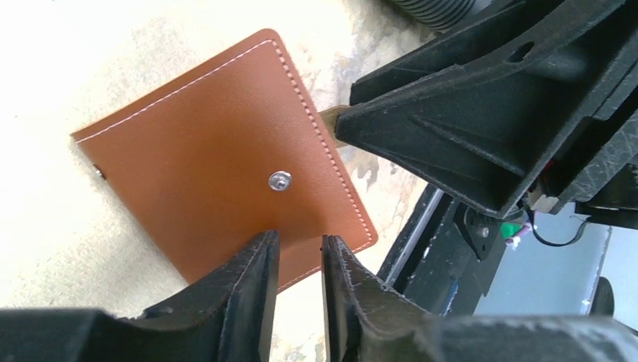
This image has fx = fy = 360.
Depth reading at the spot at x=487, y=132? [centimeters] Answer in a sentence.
It's 14.0 cm away.
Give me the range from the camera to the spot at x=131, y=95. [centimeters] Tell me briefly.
Approximately 14.1 cm.
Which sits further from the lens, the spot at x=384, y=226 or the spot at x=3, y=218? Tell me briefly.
Looks like the spot at x=384, y=226.
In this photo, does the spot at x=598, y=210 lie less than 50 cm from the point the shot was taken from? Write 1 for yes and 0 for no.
1
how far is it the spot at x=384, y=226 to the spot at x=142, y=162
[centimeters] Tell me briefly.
Around 17.5 cm.
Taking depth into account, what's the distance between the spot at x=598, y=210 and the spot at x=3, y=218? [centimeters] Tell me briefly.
About 36.6 cm, straight-line.
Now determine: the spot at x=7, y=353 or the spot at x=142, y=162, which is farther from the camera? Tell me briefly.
the spot at x=142, y=162
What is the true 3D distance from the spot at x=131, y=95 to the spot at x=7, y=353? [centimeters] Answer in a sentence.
It comes to 13.0 cm.
